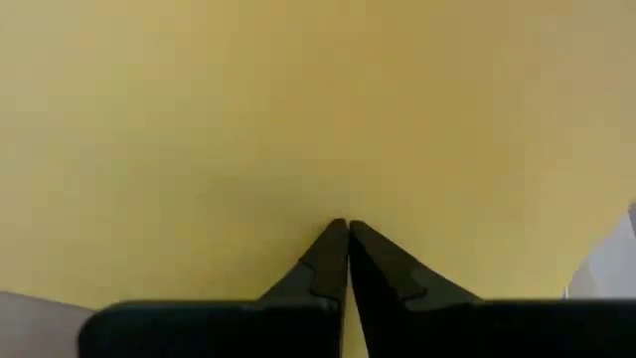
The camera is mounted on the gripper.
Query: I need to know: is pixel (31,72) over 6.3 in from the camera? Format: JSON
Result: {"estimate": false}
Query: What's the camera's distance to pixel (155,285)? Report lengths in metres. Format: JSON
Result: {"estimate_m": 0.085}
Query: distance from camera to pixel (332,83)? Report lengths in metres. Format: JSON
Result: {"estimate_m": 0.111}
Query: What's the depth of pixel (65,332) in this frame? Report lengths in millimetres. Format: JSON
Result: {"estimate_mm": 72}
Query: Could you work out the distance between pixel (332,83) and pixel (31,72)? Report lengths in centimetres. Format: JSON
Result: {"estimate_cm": 8.4}
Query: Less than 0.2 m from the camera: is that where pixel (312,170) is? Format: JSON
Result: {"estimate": true}
